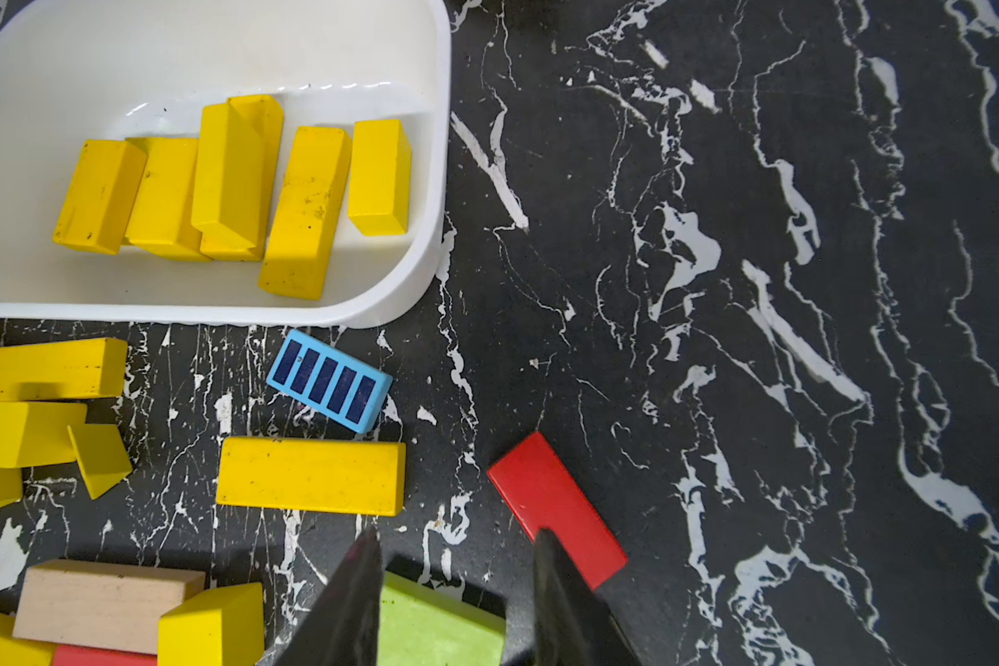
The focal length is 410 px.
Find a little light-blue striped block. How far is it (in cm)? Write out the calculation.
Location: (330, 381)
Edges: (277, 357), (380, 407)
Size in pixels = sqrt((380 - 277)^2 + (407 - 357)^2) = 114 px
Actual size: about 5.9 cm
Distance = focal length * actual size / size in pixels = 410 * 5.9 / 114 = 21.2 cm
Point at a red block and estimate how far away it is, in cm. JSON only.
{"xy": [555, 506], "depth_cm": 17.7}
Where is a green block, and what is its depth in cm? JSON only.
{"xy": [438, 632], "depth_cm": 17.3}
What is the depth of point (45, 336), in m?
0.25
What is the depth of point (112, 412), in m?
0.23
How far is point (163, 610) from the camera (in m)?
0.19
